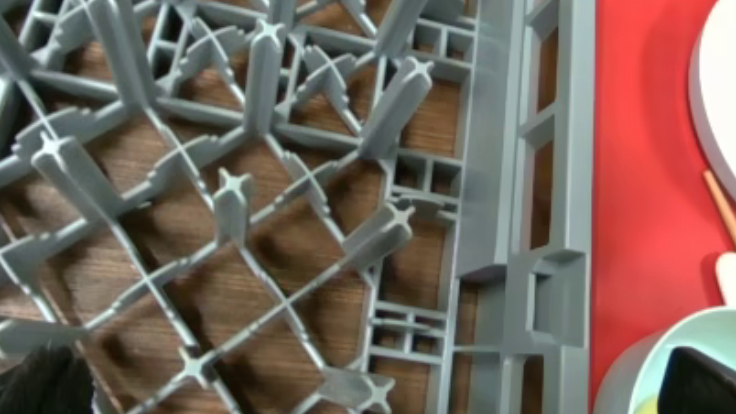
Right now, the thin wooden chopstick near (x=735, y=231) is 29.3 centimeters from the gripper tips.
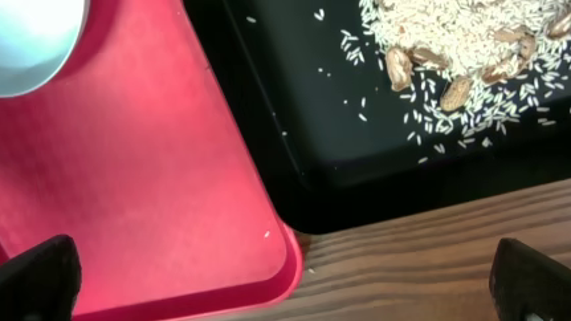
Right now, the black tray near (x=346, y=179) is 21.1 centimeters from the gripper tips.
